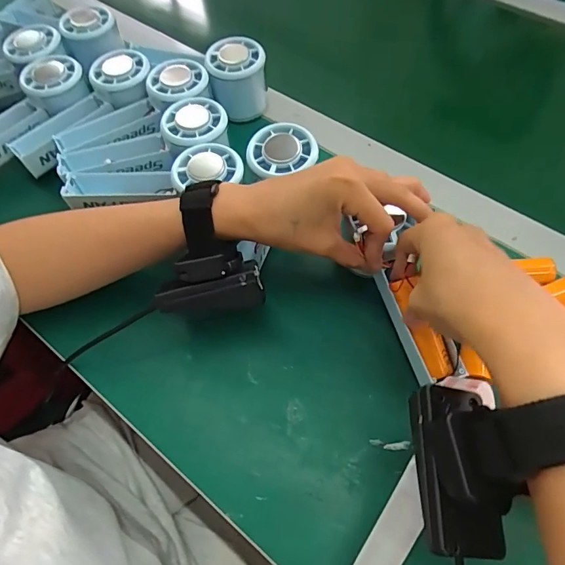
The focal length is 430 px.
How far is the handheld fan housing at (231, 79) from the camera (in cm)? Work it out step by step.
Edge pixels: (236, 36), (236, 122)
Actual span: about 8.7 cm
Span in the image = 122 - 36 = 86 px
Distance from the camera = focal length * actual span / span in the image = 430 * 8.7 / 86 = 43.5 cm
